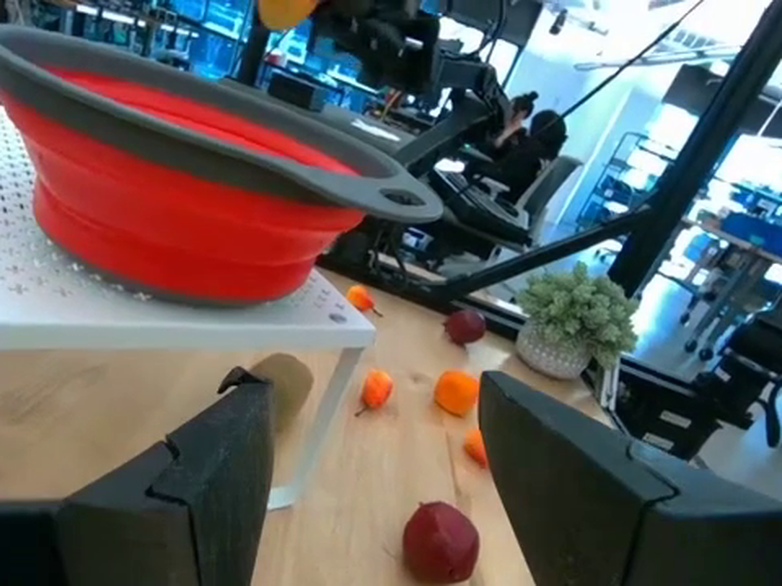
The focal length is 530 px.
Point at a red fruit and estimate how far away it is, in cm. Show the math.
Location: (440, 534)
Edge pixels: (403, 542), (478, 542)
Span in pixels = 478 − 403 = 75 px
Physical span ≈ 4.5 cm
Distance = focal length × physical span / span in pixels = 530 × 4.5 / 75 = 31.8 cm
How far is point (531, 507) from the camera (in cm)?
8.4
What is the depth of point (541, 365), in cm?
67.6
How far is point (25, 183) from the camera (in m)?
0.298
